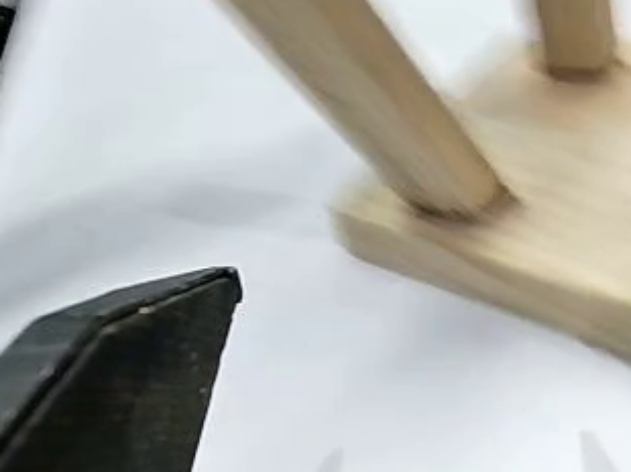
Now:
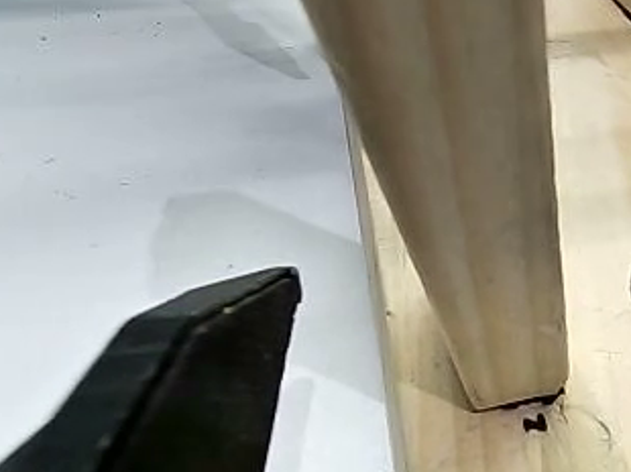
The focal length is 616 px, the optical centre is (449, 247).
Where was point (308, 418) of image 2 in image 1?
[405, 428]
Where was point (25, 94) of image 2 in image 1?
[83, 270]
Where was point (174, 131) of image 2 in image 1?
[213, 257]
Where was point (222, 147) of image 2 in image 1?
[256, 257]
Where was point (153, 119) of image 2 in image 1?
[193, 254]
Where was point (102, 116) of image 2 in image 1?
[152, 266]
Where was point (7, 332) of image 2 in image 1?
hidden
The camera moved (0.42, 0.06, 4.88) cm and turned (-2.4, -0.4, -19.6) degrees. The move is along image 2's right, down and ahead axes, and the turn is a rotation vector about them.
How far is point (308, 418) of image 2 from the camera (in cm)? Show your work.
Same point in image 1: (405, 428)
Lens distortion: small
With the camera's turn undone = (405, 428) rotated by (2.4, 0.4, 19.6) degrees = (357, 377)
Shift in x = 357 - 308 = 49 px
Pixels from centre = 357 - 449 = -92 px
Depth = (focal length * move right - pixels from centre * move ahead) / shift = (616 * 0.42 - (-92) * 4.88) / 49 = (258.72 - (-448.96)) / 49 = 707.68 / 49 = 14.4 cm
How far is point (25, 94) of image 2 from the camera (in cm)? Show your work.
Same point in image 1: (83, 270)
Lens distortion: small
With the camera's turn undone = (83, 270) rotated by (2.4, 0.4, 19.6) degrees = (105, 121)
Shift in x = 105 - 25 = 80 px
Pixels from centre = 105 - 449 = -344 px
Depth = (focal length * move right - pixels from centre * move ahead) / shift = (616 * 0.42 - (-344) * 4.88) / 80 = (258.72 - (-1678.72)) / 80 = 1937.44 / 80 = 24.2 cm
